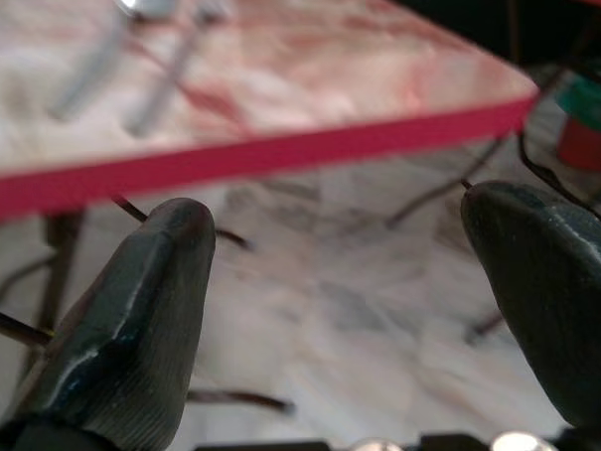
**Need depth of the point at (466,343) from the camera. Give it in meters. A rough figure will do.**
It's roughly 0.93 m from the lens.

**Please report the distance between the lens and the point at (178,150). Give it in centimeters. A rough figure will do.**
That's 15 cm.

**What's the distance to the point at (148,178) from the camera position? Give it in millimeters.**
148 mm.

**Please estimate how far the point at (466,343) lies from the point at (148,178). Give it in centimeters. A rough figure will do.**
Around 94 cm, point to point.

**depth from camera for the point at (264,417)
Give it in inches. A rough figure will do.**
It's roughly 31 in from the lens.

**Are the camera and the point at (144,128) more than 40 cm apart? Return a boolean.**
False

